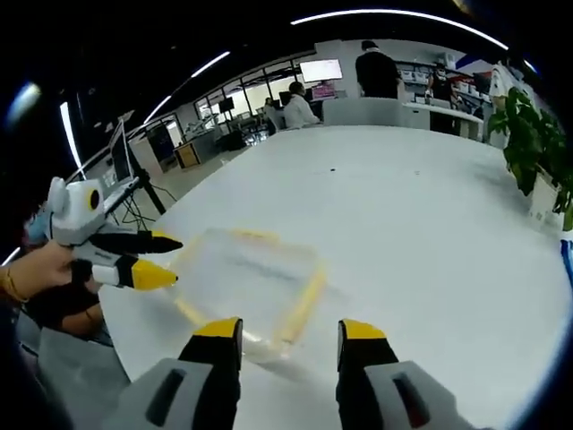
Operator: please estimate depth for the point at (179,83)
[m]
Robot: about 3.067 metres
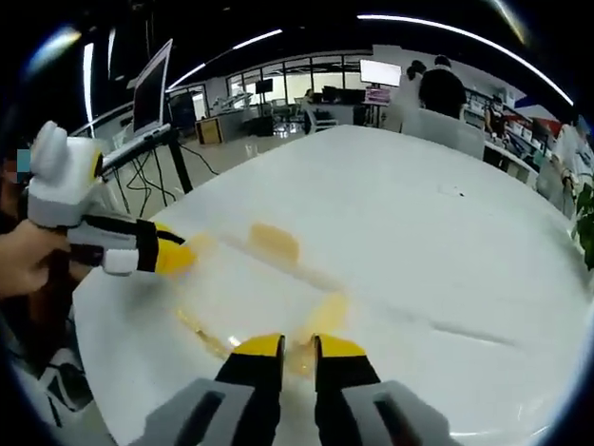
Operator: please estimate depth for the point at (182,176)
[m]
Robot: about 0.581 metres
